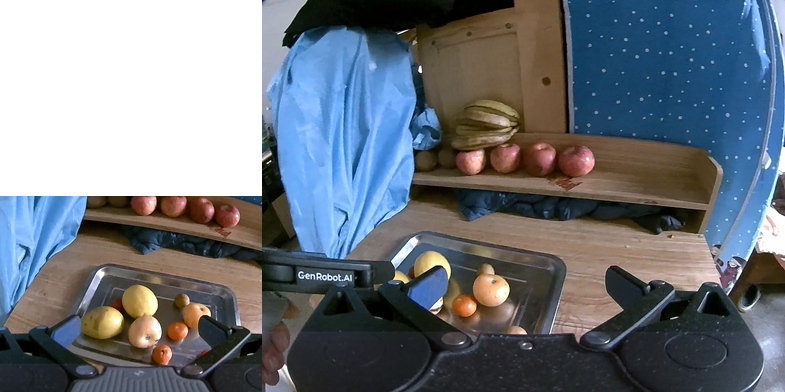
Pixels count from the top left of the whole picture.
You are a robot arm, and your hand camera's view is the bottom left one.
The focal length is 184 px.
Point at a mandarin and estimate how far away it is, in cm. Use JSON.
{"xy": [177, 330], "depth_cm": 27.9}
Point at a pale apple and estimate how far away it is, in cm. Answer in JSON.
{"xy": [145, 331], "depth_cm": 25.8}
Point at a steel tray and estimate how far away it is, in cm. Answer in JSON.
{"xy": [98, 280], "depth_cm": 37.2}
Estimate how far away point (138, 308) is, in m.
0.286
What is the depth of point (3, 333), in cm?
7.1
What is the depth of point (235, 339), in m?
0.079
